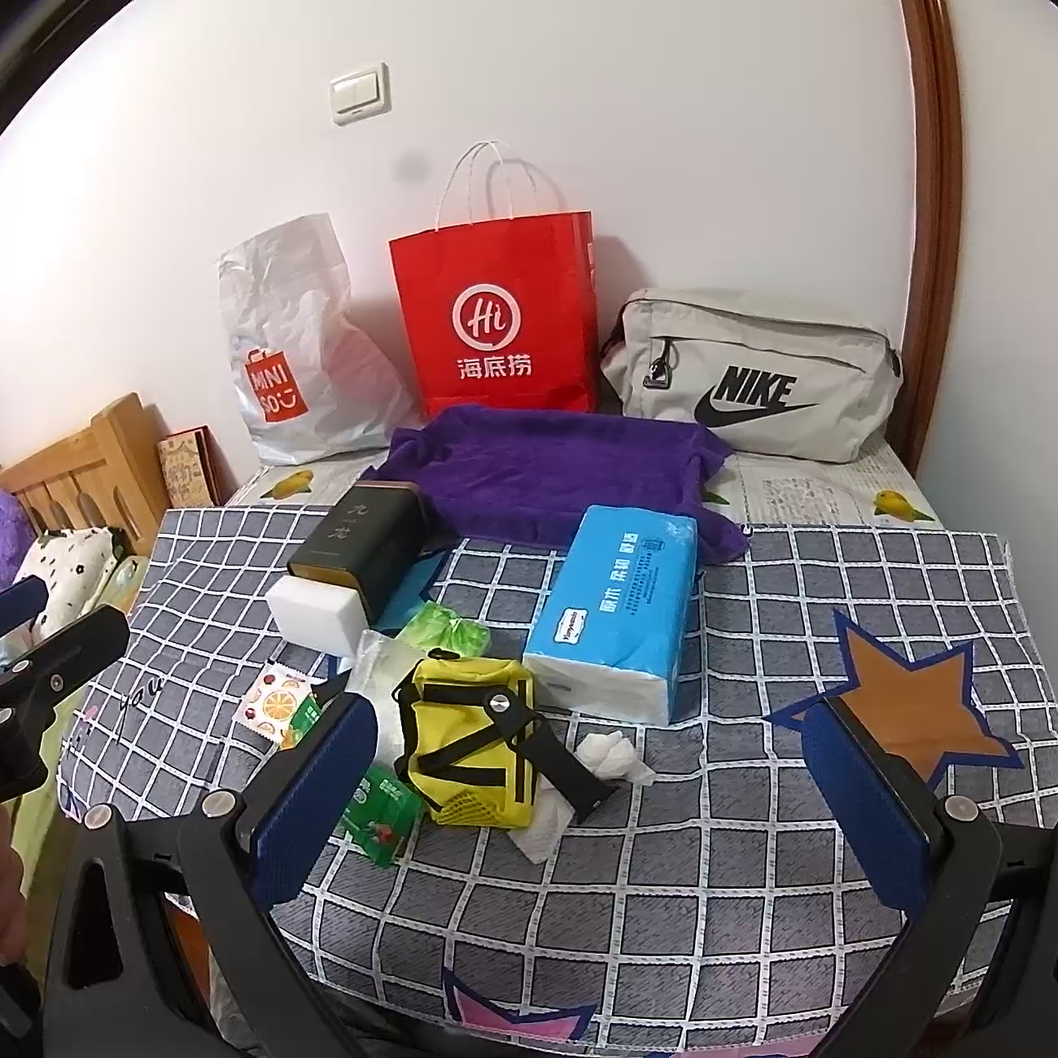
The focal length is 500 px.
[INFO] object width the blue tissue pack: 0.089 m
[INFO] shallower of the blue tissue pack and the purple towel at pixel (504, 475): the blue tissue pack
[INFO] depth reading for the white tissue at pixel (609, 754): 0.271 m
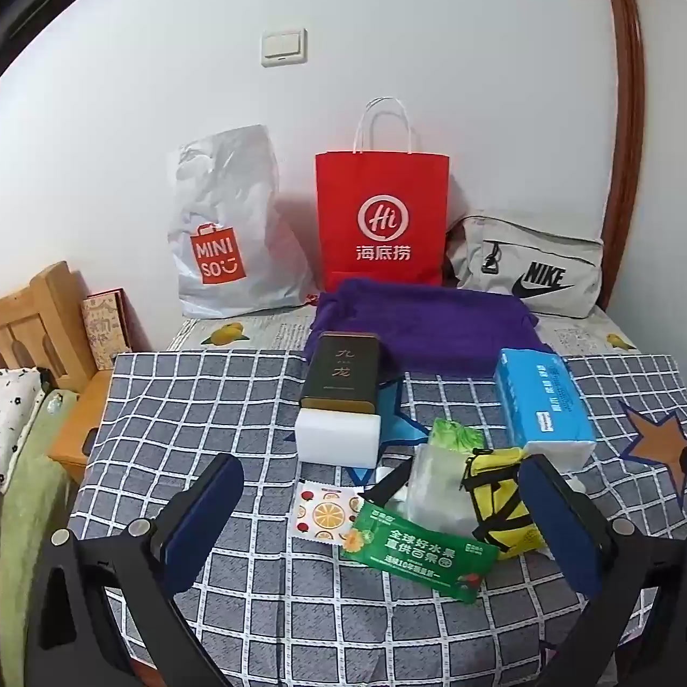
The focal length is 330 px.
[INFO] shallower of the blue tissue pack and the yellow pouch: the yellow pouch
[INFO] depth reading for the green wipes packet at pixel (451, 564): 0.233 m
